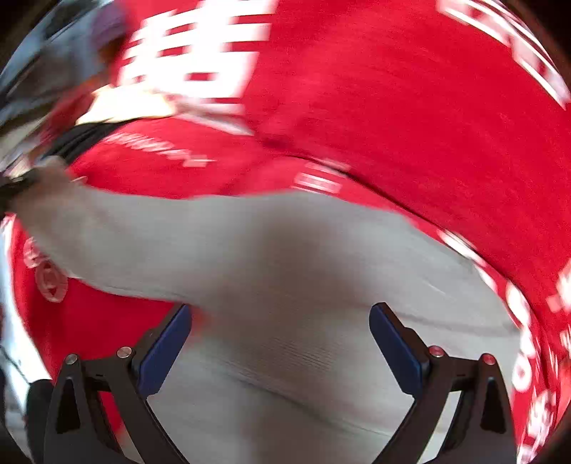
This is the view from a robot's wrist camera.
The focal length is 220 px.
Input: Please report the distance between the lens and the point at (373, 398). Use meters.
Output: 0.128 m
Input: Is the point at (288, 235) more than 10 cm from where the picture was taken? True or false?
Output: true
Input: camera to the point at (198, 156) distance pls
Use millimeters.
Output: 282 mm
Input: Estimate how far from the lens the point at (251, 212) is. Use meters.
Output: 0.220 m
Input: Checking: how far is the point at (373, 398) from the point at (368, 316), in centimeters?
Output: 7.2 cm
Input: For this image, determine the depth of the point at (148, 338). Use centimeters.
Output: 7.5 cm
